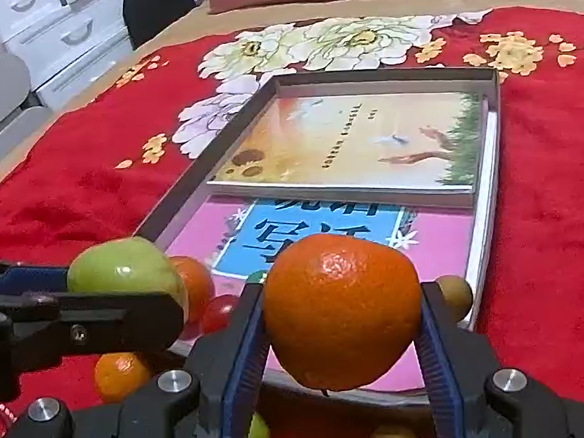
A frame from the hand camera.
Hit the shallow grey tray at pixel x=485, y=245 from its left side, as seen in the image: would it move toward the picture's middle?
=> no
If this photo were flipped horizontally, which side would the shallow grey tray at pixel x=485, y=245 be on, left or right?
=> left
